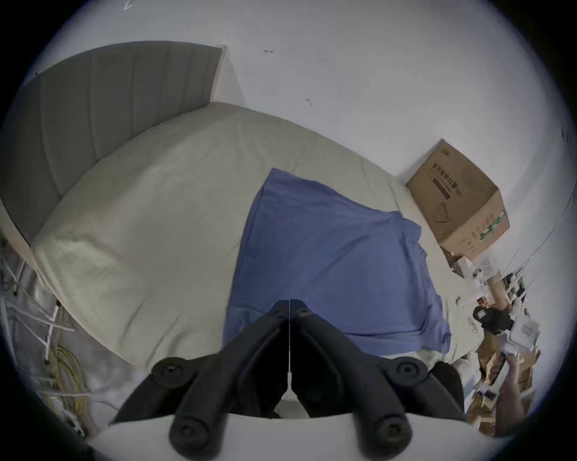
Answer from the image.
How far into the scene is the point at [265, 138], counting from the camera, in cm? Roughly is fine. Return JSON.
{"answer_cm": 61}
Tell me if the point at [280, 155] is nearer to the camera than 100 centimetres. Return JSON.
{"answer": true}
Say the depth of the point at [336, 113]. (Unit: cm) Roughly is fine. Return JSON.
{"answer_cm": 84}
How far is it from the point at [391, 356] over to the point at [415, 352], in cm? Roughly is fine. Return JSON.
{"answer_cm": 10}
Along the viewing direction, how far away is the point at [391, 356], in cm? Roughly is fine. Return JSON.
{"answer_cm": 25}
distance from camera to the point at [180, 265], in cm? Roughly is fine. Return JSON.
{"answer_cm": 23}
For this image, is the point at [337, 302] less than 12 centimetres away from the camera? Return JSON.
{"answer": false}
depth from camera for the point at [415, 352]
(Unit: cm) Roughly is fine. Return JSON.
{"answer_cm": 27}
